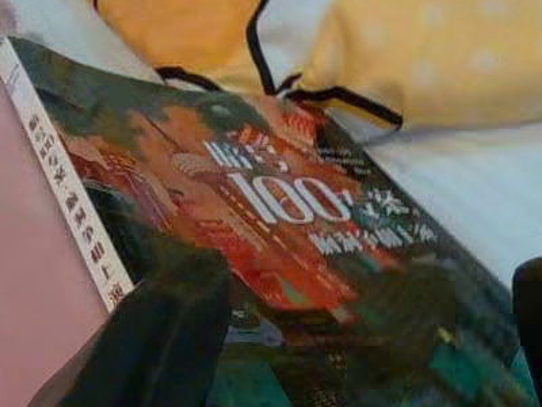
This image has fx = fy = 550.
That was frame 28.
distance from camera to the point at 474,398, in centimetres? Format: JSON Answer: {"result_cm": 14}
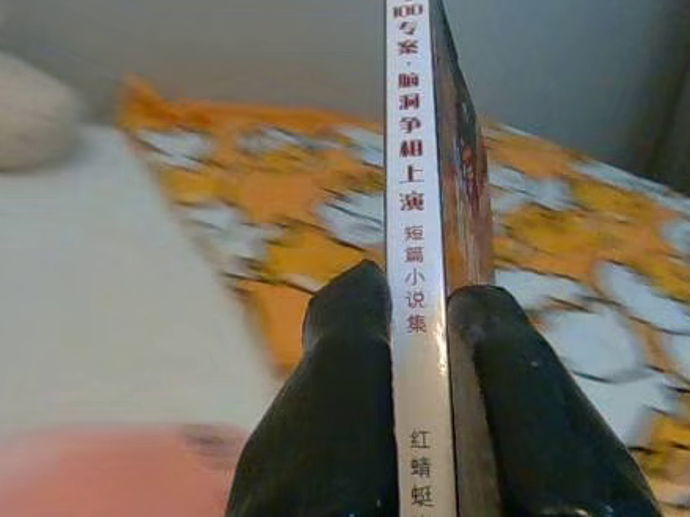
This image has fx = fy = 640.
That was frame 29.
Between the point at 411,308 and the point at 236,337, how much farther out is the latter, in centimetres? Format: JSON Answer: {"result_cm": 46}
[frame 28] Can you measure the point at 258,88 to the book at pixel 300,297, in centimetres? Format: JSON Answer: {"result_cm": 14}
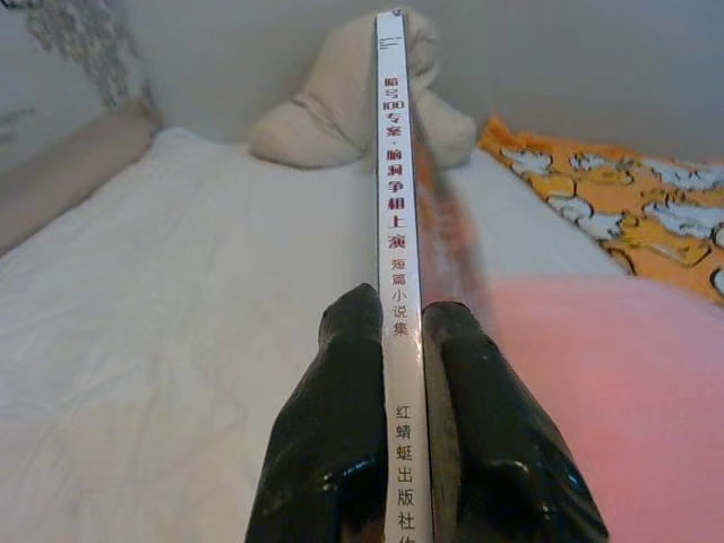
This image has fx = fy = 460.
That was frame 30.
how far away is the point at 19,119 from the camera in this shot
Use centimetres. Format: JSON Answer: {"result_cm": 63}
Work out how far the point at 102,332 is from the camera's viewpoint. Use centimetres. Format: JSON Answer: {"result_cm": 45}
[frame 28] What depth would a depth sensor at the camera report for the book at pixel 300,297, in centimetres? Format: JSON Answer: {"result_cm": 15}
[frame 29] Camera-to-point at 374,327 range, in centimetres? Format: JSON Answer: {"result_cm": 8}
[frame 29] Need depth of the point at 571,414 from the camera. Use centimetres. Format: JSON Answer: {"result_cm": 7}
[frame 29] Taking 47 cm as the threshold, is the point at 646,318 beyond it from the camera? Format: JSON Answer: {"result": true}
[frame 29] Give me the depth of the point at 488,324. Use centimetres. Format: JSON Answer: {"result_cm": 8}
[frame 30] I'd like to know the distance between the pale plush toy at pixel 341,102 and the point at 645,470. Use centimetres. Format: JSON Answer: {"result_cm": 83}
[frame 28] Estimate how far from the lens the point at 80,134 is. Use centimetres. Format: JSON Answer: {"result_cm": 17}
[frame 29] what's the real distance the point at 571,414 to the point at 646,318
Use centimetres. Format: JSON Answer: {"result_cm": 64}
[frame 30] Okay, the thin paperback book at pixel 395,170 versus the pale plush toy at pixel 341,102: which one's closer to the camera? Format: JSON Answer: {"result": "thin paperback book"}
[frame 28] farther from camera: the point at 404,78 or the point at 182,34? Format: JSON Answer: {"result": "point at 182,34"}
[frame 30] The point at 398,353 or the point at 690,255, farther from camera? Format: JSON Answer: {"result": "point at 690,255"}
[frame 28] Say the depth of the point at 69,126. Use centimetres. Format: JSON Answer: {"result_cm": 17}
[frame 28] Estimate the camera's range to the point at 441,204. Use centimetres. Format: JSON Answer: {"result_cm": 23}
